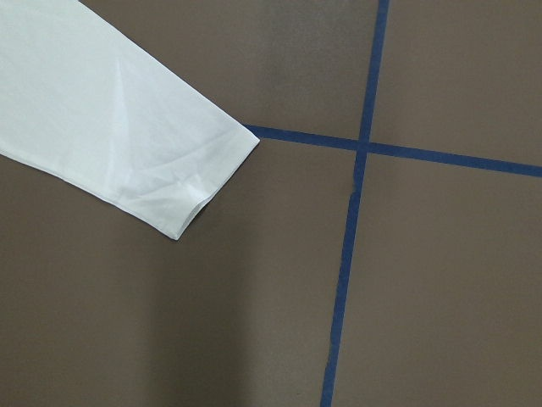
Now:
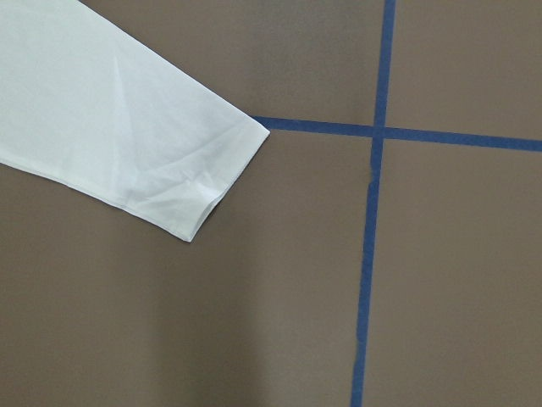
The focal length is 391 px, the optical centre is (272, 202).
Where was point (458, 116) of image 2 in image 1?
[439, 136]
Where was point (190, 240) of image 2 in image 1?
[177, 238]
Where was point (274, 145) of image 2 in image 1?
[263, 153]
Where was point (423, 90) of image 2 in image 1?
[406, 109]
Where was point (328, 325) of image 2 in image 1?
[304, 327]
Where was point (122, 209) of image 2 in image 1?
[114, 205]
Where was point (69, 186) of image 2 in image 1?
[65, 180]
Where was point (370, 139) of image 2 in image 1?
[354, 152]
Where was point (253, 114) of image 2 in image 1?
[245, 123]
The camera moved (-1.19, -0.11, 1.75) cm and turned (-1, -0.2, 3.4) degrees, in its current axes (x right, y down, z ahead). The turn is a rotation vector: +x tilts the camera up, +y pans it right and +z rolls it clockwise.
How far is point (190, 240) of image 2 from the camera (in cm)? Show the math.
In image 1: (177, 238)
Lens distortion: small
With the camera's turn undone = (177, 238) rotated by (1, 0.2, -3.4) degrees = (181, 237)
Disparity in x = 181 - 190 = -9 px, too small to triangulate
Depth ≈ 34.5 cm
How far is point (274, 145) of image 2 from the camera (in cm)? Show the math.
In image 1: (263, 153)
Lens distortion: small
With the camera's turn undone = (263, 153) rotated by (1, 0.2, -3.4) degrees = (261, 147)
Disparity in x = 261 - 274 = -13 px
Pixels from centre = 261 - 272 = -11 px
Depth = (focal length · move right - pixels from centre · move ahead) / disparity = (391 · (-1.19) - (-11) · 1.75) / (-13) = (-465.29 - (-19.25)) / (-13) = -446.04 / (-13) = 34.3 cm
